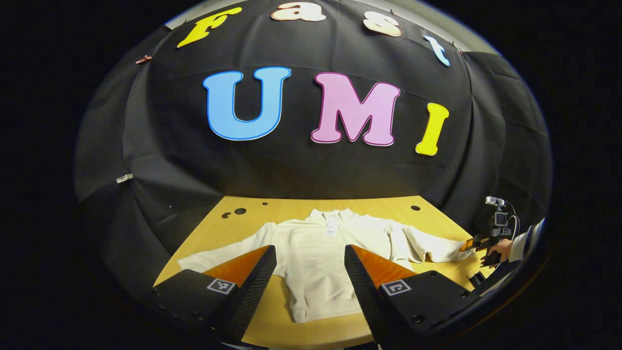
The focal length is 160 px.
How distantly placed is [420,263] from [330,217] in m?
0.40

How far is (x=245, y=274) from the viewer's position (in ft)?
0.29

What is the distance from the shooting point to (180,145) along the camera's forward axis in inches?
20.84

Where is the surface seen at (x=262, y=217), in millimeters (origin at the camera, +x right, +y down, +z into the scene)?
(-201, 199, 615)

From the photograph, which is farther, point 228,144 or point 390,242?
point 228,144

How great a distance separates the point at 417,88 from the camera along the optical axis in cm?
48.3

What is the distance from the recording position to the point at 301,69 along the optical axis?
0.46 m

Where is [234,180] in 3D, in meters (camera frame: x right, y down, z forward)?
(-0.355, 0.030, 0.686)

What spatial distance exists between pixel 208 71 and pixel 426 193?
1.28m

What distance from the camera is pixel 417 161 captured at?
2.158ft

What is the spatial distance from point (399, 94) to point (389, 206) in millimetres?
578

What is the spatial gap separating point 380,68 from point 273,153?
23.18 inches

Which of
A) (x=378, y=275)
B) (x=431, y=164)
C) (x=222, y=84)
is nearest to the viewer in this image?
(x=378, y=275)

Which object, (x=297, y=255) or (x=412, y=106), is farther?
(x=412, y=106)

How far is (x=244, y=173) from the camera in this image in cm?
66.4

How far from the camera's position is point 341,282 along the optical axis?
30.4 centimetres

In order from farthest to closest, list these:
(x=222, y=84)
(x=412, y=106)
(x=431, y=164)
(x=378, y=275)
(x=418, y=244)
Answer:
(x=431, y=164) > (x=412, y=106) > (x=222, y=84) > (x=418, y=244) > (x=378, y=275)

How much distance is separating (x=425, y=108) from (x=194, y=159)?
1063mm

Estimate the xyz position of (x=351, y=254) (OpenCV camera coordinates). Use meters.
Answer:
(0.037, 0.083, 0.128)

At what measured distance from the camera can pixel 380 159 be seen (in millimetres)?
655

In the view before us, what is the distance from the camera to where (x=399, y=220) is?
1.914ft

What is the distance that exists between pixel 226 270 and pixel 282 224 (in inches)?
19.58
